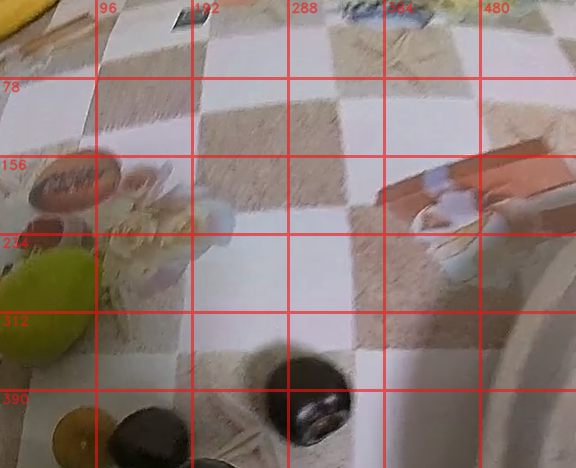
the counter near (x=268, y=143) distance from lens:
23.8 cm
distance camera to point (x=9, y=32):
35.3 cm
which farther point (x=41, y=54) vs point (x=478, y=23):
Point (x=41, y=54)
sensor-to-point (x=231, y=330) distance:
19.3 cm
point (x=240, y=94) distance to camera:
25.8 cm
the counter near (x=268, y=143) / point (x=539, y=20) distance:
18.9 cm
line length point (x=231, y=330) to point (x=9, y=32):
32.3 cm
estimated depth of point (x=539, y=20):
27.2 cm
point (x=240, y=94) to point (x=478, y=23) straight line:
14.5 cm
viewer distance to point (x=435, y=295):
19.0 cm
